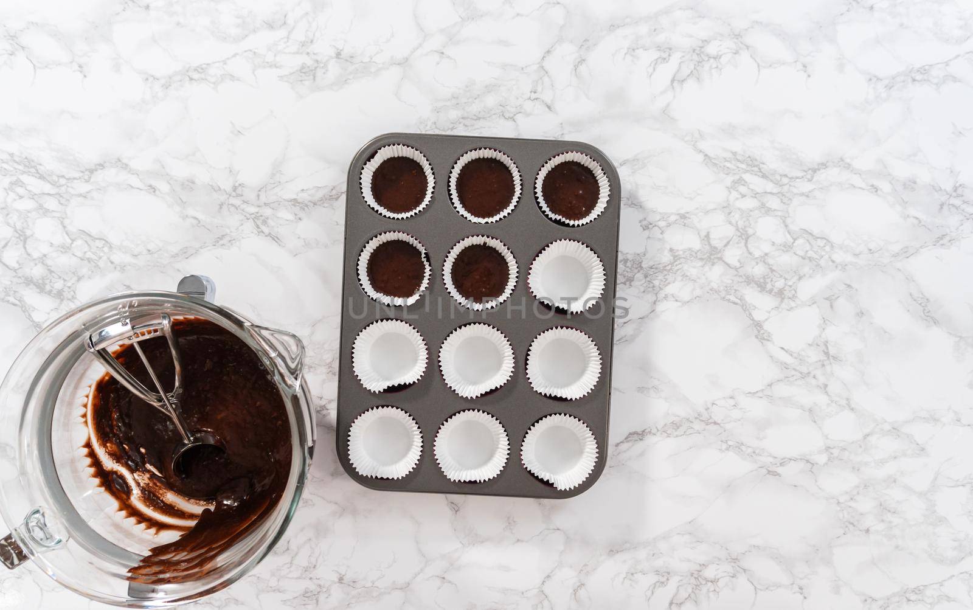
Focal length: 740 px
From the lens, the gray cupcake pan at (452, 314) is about 70.8 centimetres away.
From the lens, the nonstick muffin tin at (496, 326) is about 70.9 centimetres away.
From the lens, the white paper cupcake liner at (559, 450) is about 73.6 centimetres away.
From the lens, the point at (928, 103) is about 77.2 centimetres away.
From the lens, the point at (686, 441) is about 75.4 centimetres away.
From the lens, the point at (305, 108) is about 74.3 centimetres away.
